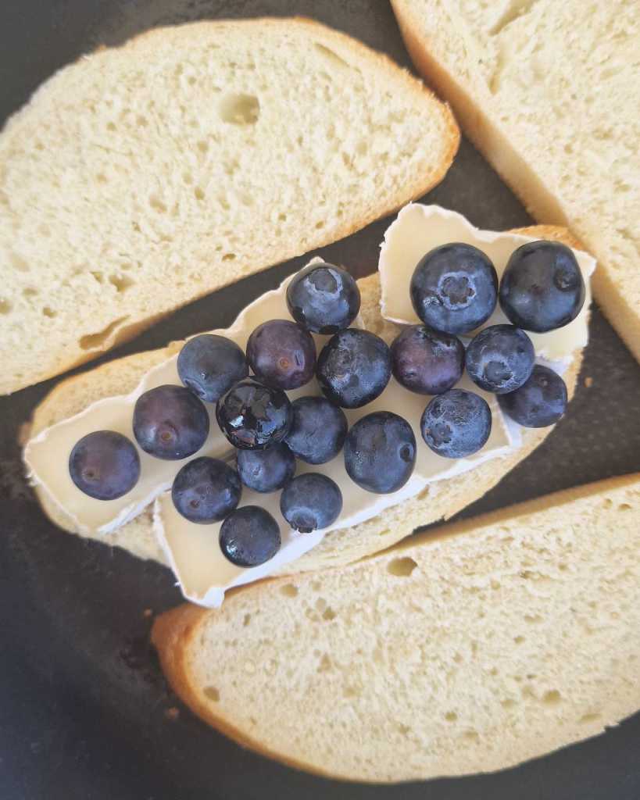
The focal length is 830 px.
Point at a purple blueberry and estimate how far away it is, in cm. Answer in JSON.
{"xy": [427, 360], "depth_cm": 16.5}
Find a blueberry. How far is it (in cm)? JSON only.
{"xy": [541, 287], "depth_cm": 16.1}
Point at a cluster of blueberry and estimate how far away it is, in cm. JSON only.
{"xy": [345, 386], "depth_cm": 16.4}
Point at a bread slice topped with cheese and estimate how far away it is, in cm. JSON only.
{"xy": [361, 500], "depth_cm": 17.8}
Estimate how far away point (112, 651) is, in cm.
21.0
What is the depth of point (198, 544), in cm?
18.1
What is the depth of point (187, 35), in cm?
18.4
